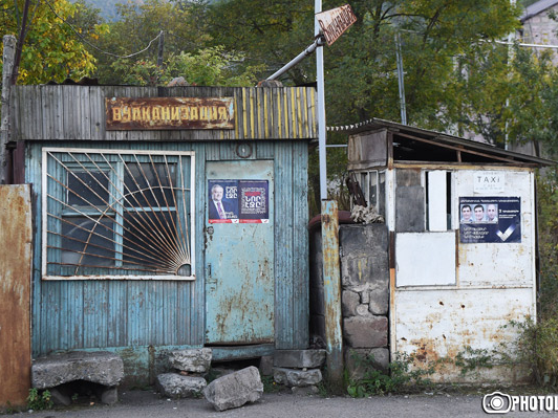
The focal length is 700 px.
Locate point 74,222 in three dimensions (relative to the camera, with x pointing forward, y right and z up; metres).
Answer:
(8.17, -2.39, -0.16)

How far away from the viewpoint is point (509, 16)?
18947mm

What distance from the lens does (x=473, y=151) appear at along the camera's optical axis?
331 inches

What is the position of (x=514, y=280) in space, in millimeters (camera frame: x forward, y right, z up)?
(8356, 2817, -853)

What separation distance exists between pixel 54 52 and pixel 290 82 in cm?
800

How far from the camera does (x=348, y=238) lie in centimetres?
814

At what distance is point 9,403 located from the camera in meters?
7.23

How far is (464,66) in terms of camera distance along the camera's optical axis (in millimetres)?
22712

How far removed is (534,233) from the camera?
844cm

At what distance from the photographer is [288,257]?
8500 mm

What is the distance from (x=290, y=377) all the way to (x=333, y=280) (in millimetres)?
1266

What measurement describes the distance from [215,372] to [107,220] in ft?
7.26

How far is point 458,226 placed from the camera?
27.1 ft

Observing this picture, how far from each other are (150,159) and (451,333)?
4.11 m

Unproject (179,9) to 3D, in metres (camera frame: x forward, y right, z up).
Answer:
(32.68, -4.64, 9.33)

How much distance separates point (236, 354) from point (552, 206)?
22.2ft

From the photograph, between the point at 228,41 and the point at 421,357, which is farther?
the point at 228,41

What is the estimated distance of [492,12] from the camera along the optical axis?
18665 mm

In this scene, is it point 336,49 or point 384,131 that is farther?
point 336,49

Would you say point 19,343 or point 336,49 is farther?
point 336,49

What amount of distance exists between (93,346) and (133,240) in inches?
51.3
